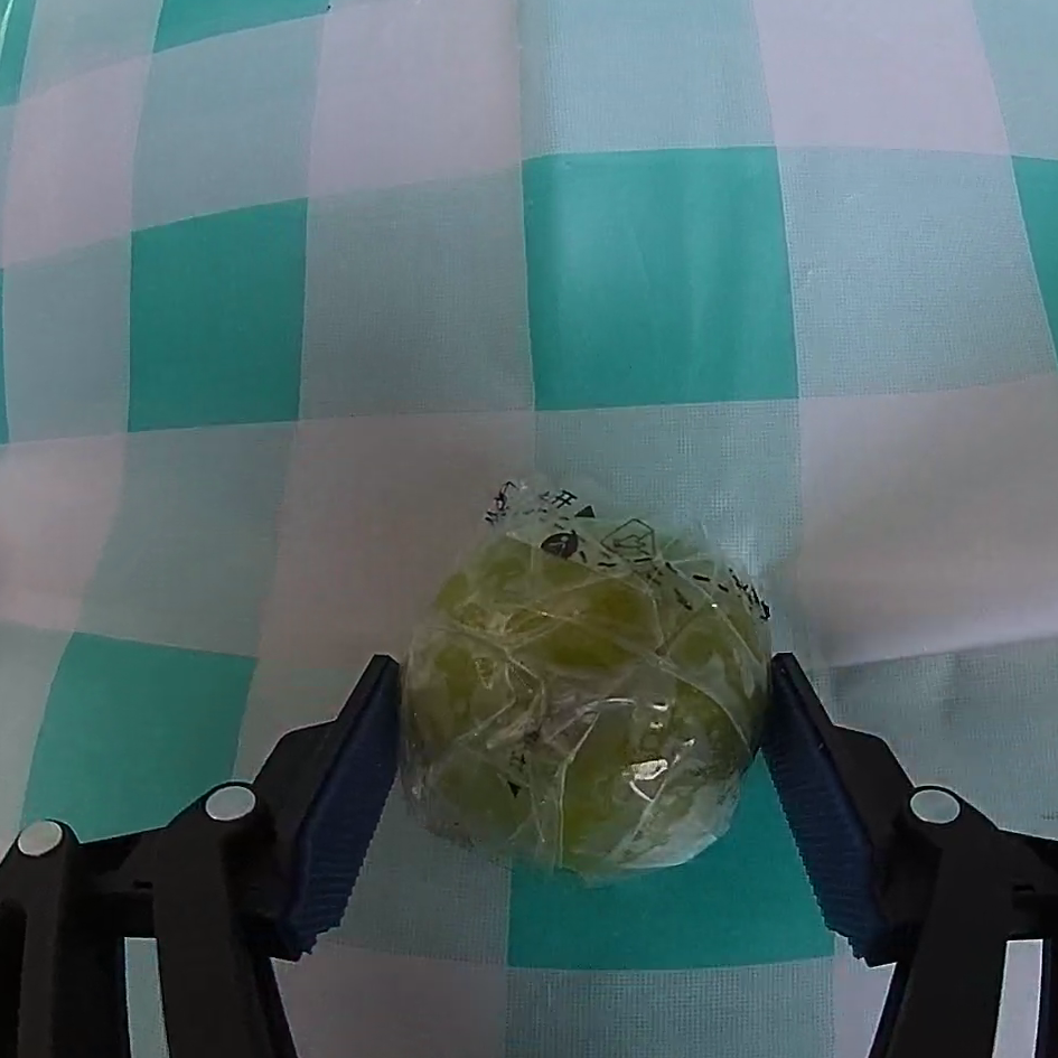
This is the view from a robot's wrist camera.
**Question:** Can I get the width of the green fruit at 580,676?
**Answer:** 5.4 cm, roughly.

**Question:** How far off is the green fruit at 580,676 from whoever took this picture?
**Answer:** I'd estimate 8.8 cm.

